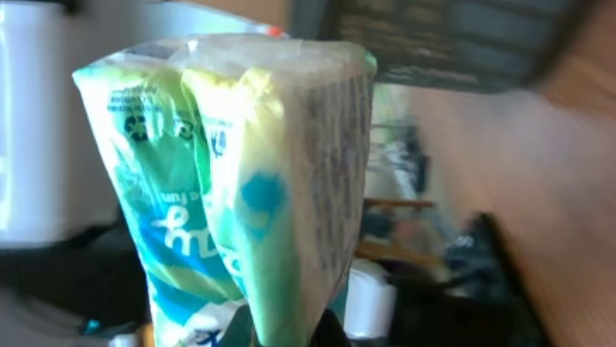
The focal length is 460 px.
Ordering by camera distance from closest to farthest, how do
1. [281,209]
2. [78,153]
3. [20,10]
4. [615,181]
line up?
[281,209] → [20,10] → [78,153] → [615,181]

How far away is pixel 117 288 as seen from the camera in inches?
13.61

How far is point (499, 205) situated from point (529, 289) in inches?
4.12

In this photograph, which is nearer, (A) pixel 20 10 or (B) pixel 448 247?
(A) pixel 20 10

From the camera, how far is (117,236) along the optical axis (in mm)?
361

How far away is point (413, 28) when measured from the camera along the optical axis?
43.2 cm

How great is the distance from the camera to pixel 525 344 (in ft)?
1.415

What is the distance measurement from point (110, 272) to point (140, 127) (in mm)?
296

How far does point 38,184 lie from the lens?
0.332 metres

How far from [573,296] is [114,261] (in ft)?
1.261

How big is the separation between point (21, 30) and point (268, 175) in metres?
0.327

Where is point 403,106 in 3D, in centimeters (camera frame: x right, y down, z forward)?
(17.5, -12.3, 84.3)

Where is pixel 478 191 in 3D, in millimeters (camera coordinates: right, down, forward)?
(210, 21, 570)

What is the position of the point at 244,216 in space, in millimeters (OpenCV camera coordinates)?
(-10, 7, 70)

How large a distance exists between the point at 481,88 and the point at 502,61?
0.119 feet

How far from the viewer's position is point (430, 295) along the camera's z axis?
421mm

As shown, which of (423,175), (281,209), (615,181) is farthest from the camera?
(423,175)

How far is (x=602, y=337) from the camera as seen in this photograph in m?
0.372

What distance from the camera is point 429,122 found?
730 millimetres

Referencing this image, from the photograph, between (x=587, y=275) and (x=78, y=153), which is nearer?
(x=78, y=153)

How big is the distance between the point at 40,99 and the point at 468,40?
382 mm

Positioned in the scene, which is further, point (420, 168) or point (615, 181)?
point (420, 168)

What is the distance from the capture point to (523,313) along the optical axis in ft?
1.450
